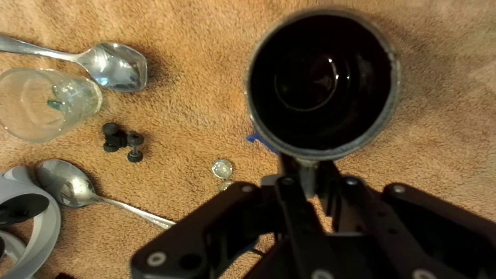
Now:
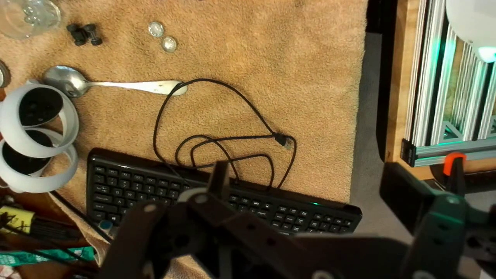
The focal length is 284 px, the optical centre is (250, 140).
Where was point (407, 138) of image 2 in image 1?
out of view
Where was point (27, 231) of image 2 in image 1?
out of view
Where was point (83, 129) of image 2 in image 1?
[58, 246]
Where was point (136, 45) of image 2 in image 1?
[185, 176]
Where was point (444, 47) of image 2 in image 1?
out of view
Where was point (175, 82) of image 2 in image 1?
hidden
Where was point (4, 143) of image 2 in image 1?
out of view
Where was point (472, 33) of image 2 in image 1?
out of view
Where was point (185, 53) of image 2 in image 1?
hidden
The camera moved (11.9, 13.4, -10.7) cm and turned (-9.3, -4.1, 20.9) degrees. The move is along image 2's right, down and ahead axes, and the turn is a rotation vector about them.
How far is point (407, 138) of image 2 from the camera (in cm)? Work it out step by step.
Same point in image 1: out of view, so can't triangulate
Depth: about 47.5 cm
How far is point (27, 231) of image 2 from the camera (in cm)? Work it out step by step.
Same point in image 1: out of view, so can't triangulate
Depth: about 46.9 cm
